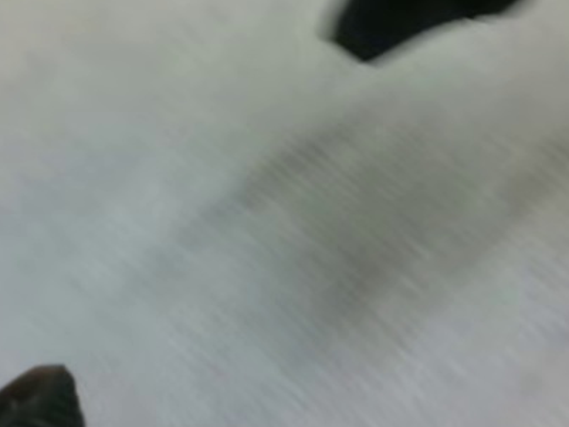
3D distance between the spot at pixel (13, 212) and the spot at pixel (398, 112) = 23 centimeters
the spot at pixel (13, 212) vs the spot at pixel (83, 78) closest = The spot at pixel (13, 212)
the spot at pixel (422, 153) distance from viewpoint = 50 centimeters
the spot at pixel (203, 163) depth value = 49 centimeters
the spot at pixel (398, 112) depth estimate = 52 centimeters
the spot at pixel (260, 142) camera depth = 50 centimeters
